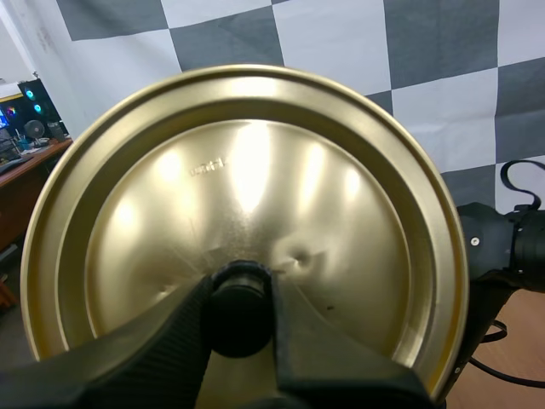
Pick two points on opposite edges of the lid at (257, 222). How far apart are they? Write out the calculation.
Physical size: about 18.3 cm
Endpoints: (39, 201), (462, 242)
Apparent size = sqrt((462 - 39)^2 + (242 - 201)^2) = 425 px
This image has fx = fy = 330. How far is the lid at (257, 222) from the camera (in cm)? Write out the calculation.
Depth = focal length * physical size / apparent size = 330 * 18.3 / 425 = 14.2 cm
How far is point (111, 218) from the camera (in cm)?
14.8
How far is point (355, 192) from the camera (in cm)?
14.8
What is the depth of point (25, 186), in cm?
277.0
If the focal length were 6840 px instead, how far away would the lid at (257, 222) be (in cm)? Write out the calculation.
Depth = focal length * physical size / apparent size = 6840 * 18.3 / 425 = 294.5 cm
